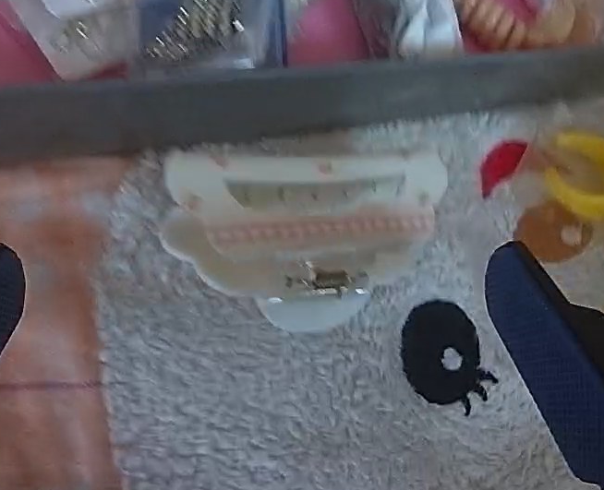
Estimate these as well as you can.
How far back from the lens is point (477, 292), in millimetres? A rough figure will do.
172
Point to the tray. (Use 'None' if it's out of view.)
(253, 103)
